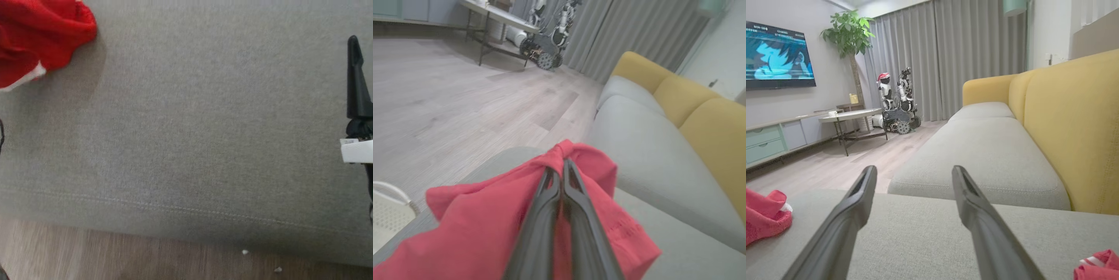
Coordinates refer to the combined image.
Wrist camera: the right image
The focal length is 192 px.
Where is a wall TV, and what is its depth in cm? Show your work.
Position in the image: (753, 50)
Endpoints: (751, 21), (755, 90)
Apparent size = √((755 − 751)² + (90 − 21)²) = 69 px
True size ≈ 72.5 cm
Distance = focal length × true size ÷ apparent size = 192 × 72.5 ÷ 69 = 201.7 cm
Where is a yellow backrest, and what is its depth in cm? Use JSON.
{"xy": [1091, 128], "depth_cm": 44.5}
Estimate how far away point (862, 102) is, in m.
3.28
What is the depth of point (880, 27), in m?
3.55
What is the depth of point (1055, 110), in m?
0.70
